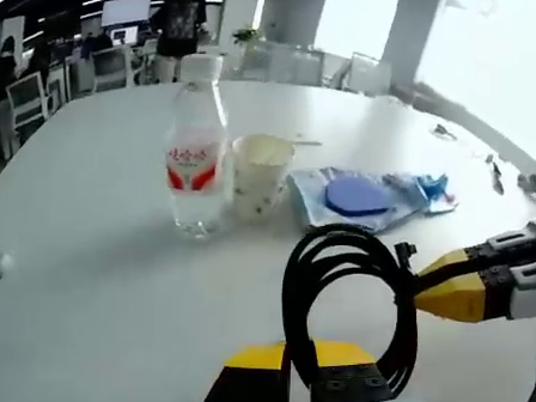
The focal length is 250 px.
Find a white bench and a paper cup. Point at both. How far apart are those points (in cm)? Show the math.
White bench: at (87, 298), depth ≈ 17.4 cm
Paper cup: at (261, 177), depth ≈ 24.0 cm
Difference in the image plane ≈ 19.7 cm
Depth difference = 24.0 - 17.4 = 6.6 cm
Straight-line distance = √(difference in the image plane² + depth difference²) = √(19.7² + 6.6²) = 20.8 cm
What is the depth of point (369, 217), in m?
0.335
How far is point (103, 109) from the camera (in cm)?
50.2
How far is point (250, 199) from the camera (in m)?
0.264
